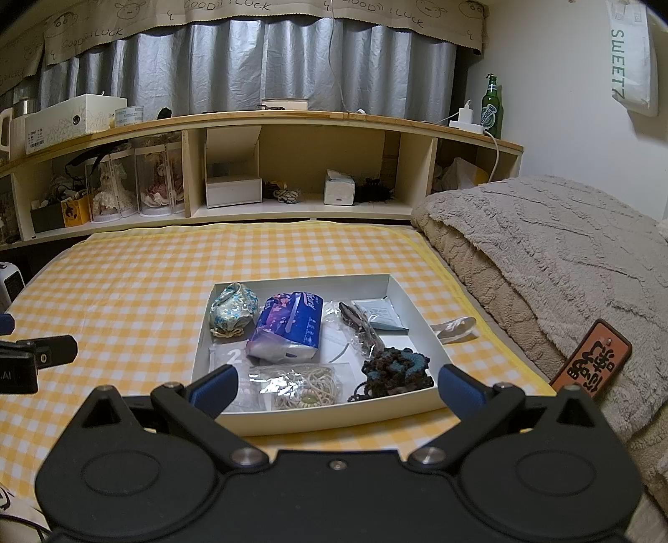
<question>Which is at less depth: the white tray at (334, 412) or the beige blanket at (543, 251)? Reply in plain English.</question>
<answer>The white tray, I think.</answer>
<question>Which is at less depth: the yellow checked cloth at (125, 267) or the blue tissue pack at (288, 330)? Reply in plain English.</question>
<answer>The blue tissue pack, I think.</answer>
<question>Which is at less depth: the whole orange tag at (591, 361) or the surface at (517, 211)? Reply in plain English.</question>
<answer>The whole orange tag at (591, 361), I think.</answer>
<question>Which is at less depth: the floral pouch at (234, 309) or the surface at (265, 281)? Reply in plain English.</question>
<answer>The floral pouch at (234, 309), I think.</answer>
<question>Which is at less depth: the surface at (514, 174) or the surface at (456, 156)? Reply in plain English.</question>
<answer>The surface at (514, 174), I think.</answer>
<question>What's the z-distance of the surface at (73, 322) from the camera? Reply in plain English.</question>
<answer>About 40.8 centimetres.</answer>
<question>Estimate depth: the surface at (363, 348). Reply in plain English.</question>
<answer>About 44.2 centimetres from the camera.</answer>
